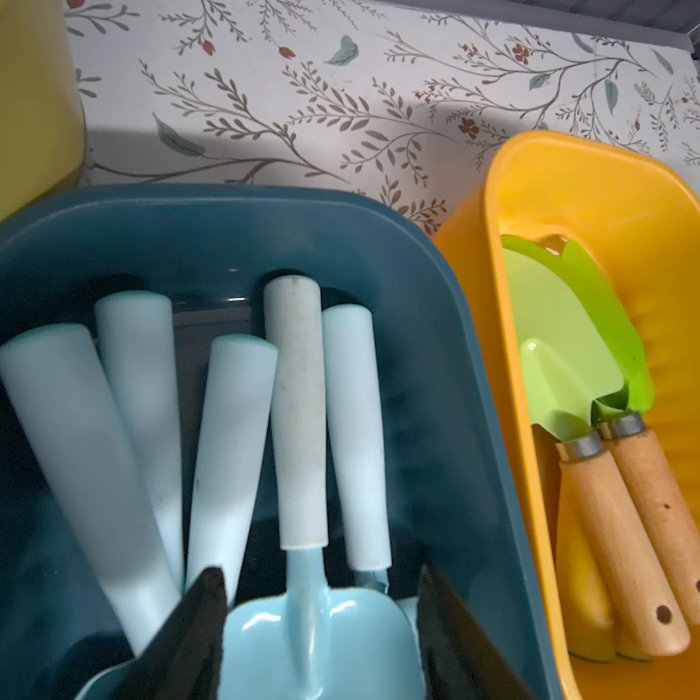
Input: To bring the pale blue shovel near (x=316, y=631) to the teal storage box near (x=171, y=203), is the motion to the right or to the left in the image?
Output: left
Input: If the robot picked up the pale blue shovel near (x=316, y=631), which way would it have to carry it in the image to reach the teal storage box near (x=171, y=203), down or up?
Output: up
